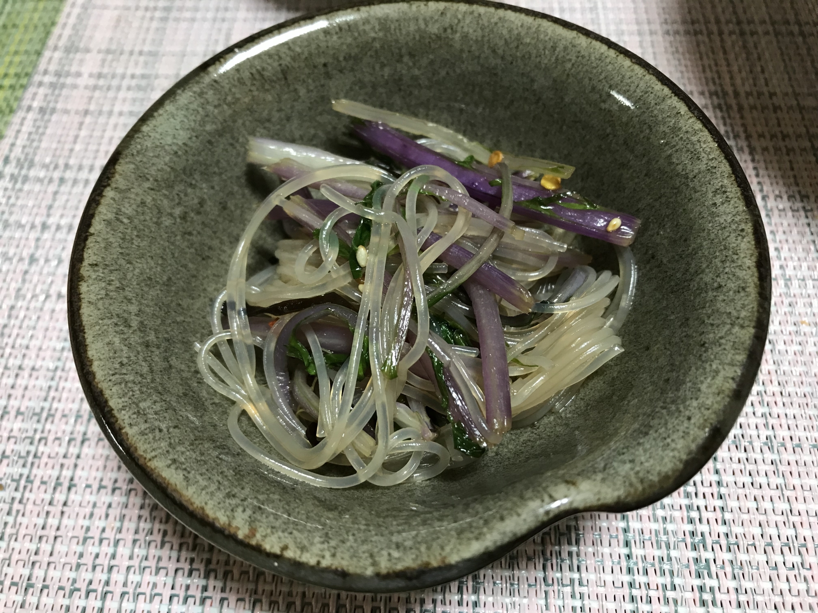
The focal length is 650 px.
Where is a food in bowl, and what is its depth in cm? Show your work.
Position in the image: (410, 303)
Edge pixels: (211, 385), (630, 215)
Apparent size = √((630 - 211)² + (385 - 215)²) = 452 px
Physical size ≈ 8.2 cm
Distance from the camera = focal length × physical size / apparent size = 650 × 8.2 / 452 = 11.8 cm
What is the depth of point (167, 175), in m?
0.119
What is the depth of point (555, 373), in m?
0.116
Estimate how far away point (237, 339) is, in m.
0.119
